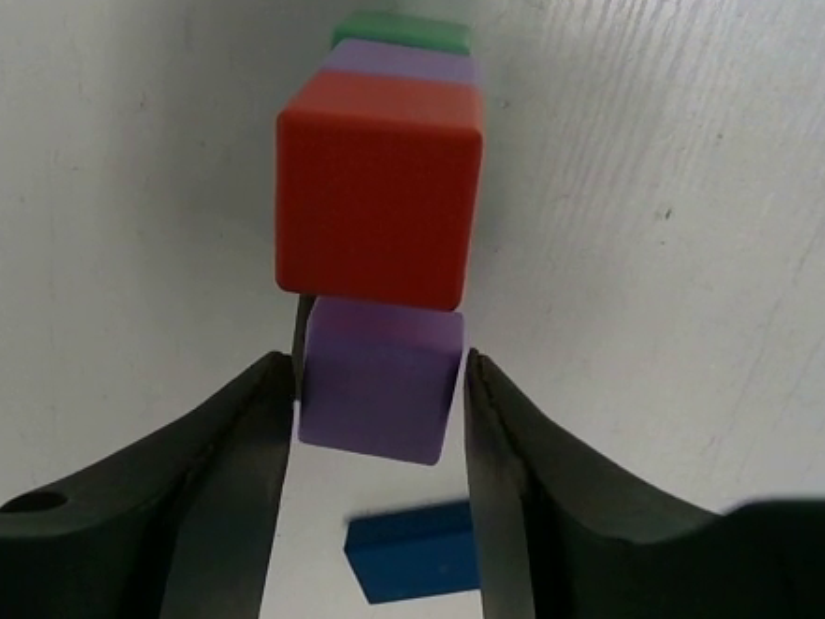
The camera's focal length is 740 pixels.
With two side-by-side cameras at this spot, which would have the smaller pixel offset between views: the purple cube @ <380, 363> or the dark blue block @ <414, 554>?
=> The dark blue block
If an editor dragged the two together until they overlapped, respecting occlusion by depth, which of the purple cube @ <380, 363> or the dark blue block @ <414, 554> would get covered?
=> The dark blue block
